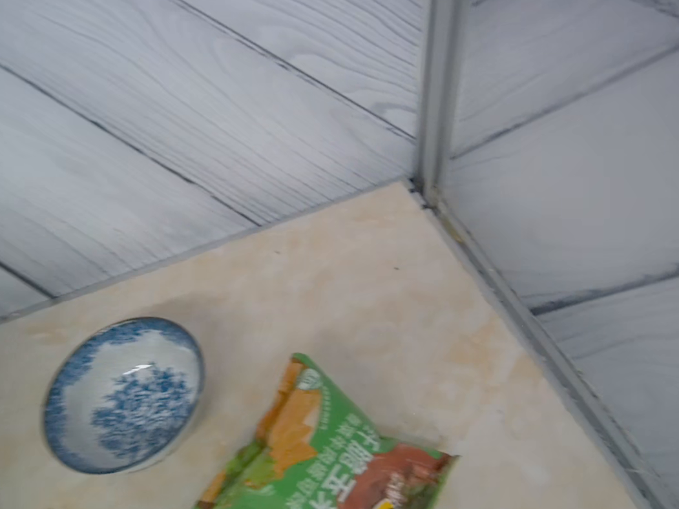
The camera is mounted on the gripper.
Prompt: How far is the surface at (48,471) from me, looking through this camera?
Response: around 323 millimeters

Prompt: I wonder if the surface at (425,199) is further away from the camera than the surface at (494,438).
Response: yes

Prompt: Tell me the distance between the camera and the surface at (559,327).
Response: around 420 millimeters

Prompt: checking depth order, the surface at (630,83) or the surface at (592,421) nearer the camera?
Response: the surface at (630,83)

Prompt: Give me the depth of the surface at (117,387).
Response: around 345 millimeters

